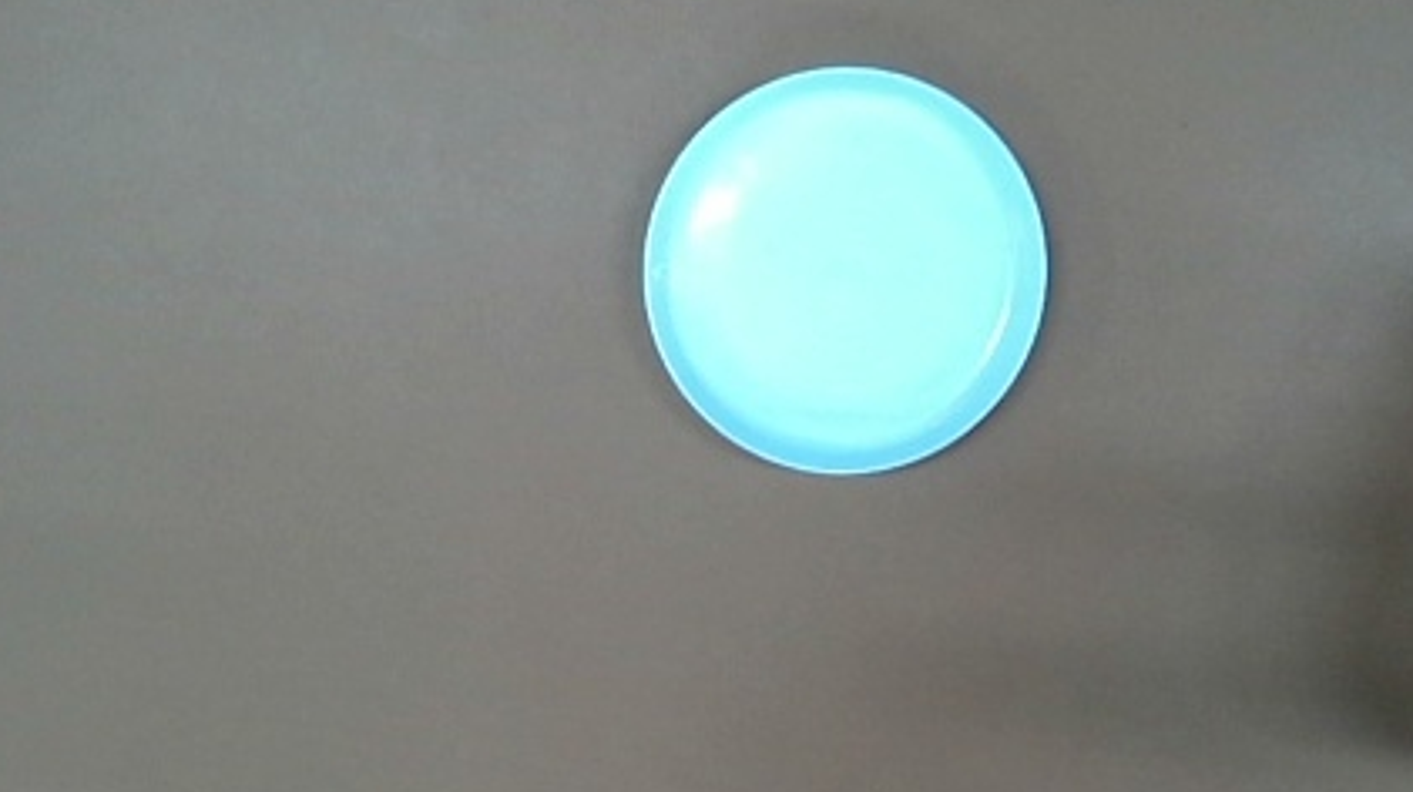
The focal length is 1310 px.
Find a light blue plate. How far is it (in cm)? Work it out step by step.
Pixel: (844, 236)
Opposite edges: (845, 68), (845, 471)
Size in pixels = 471 − 68 = 403 px
Physical size ≈ 18.3 cm
Distance from the camera = focal length × physical size ÷ size in pixels = 1310 × 18.3 ÷ 403 = 59.5 cm
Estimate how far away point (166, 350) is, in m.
0.64
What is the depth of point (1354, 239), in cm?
60.2
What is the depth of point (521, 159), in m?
0.61
